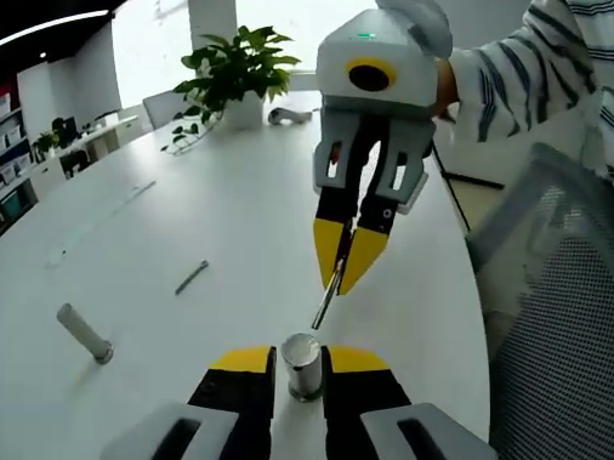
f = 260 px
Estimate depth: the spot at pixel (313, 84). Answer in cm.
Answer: 214.2 cm.
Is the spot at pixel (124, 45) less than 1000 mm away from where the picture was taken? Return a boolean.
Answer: False
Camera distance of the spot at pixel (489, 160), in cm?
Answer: 191.5 cm.
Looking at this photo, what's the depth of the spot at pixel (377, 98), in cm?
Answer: 13.8 cm.
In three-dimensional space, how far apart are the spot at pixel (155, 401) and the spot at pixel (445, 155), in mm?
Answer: 2555 mm.
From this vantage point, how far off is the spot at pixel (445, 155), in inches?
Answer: 82.4 in.
